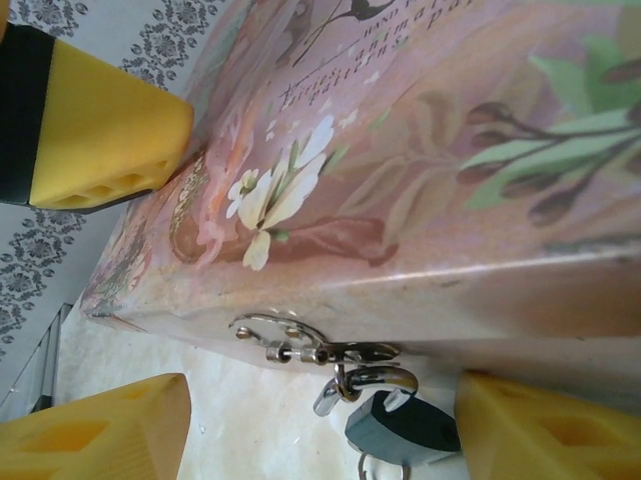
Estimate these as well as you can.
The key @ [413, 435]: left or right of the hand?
Right
